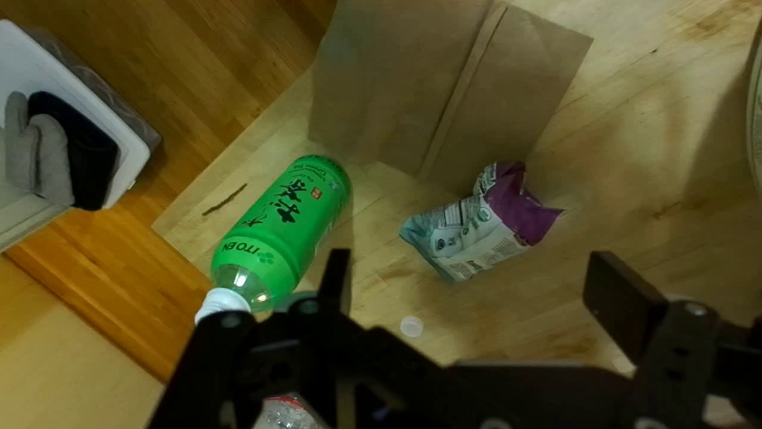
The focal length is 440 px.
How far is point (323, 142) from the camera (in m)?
0.413
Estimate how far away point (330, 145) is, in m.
0.410
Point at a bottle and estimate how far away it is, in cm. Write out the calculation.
Location: (263, 257)
Opposite edges: (236, 223), (306, 269)
Size in pixels = √((306 - 236)² + (269 - 223)²) = 84 px
Physical size ≈ 6.2 cm
Depth = focal length × physical size / size in pixels = 440 × 6.2 / 84 = 32.5 cm
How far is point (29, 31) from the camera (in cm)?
142.2
